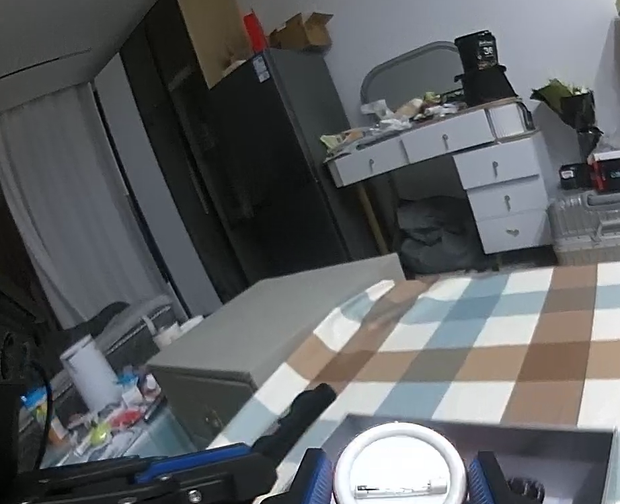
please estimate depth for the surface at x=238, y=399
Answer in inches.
about 20.8 in

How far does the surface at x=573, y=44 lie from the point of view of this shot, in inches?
about 59.2 in

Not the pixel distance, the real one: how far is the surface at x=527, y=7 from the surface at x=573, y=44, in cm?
about 28.8 cm

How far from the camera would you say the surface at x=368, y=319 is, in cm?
about 57.7 cm

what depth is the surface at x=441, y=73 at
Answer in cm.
about 189.7 cm

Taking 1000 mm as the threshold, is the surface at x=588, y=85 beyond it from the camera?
yes

